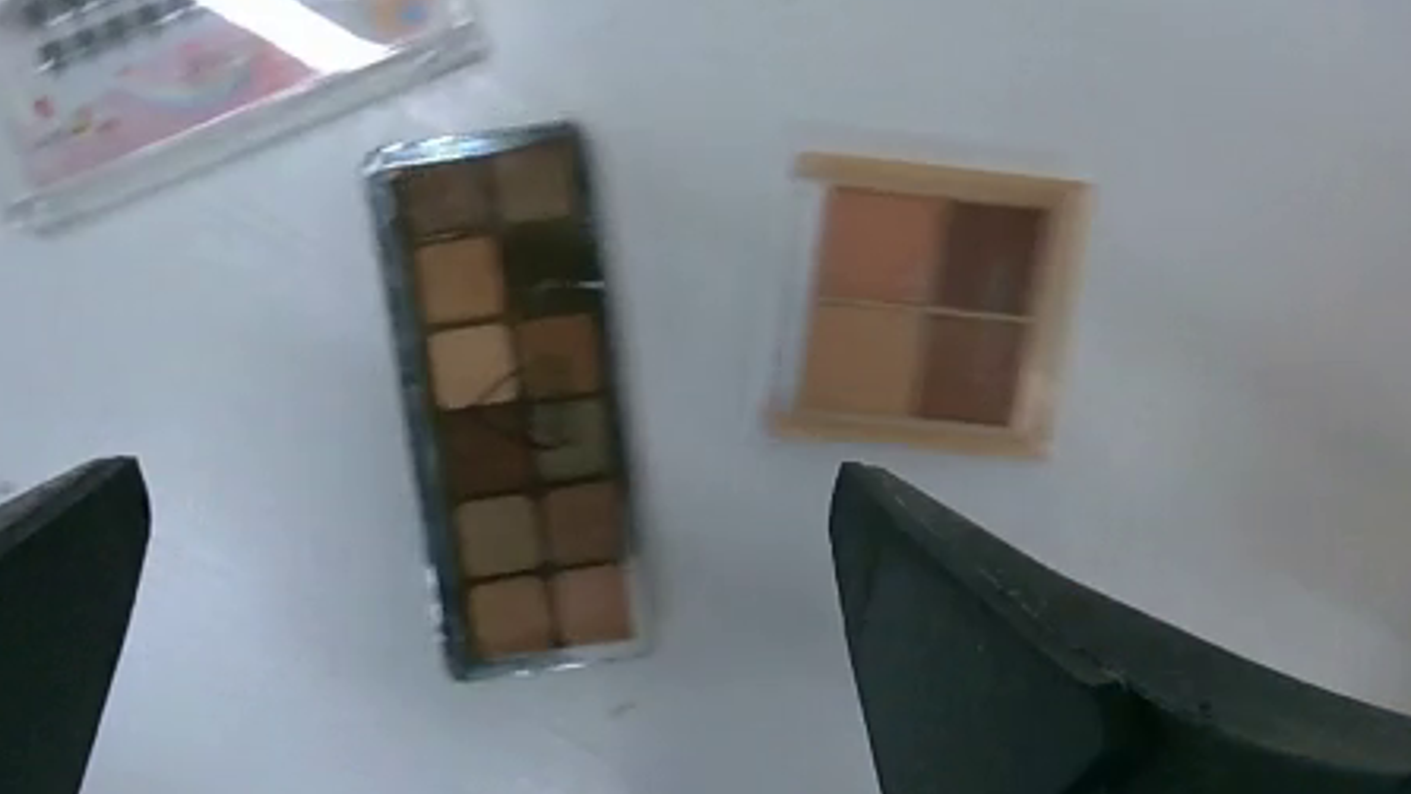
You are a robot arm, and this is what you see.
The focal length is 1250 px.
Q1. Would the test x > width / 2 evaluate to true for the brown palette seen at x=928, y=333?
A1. yes

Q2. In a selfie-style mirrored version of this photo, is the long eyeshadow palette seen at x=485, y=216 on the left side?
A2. no

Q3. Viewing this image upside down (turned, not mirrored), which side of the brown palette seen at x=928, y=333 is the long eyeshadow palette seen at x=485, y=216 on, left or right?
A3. right

